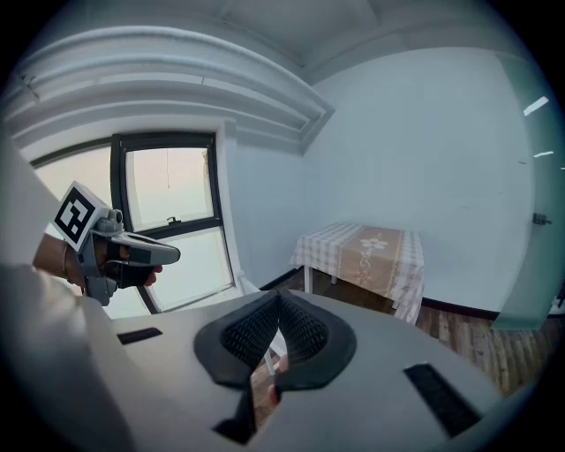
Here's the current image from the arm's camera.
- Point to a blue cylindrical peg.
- I don't see a blue cylindrical peg.
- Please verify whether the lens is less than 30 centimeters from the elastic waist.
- I'd need a view that shows the elastic waist, and this one doesn't.
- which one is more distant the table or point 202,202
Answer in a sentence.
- Of the pair the table and point 202,202, the one farther out is point 202,202.
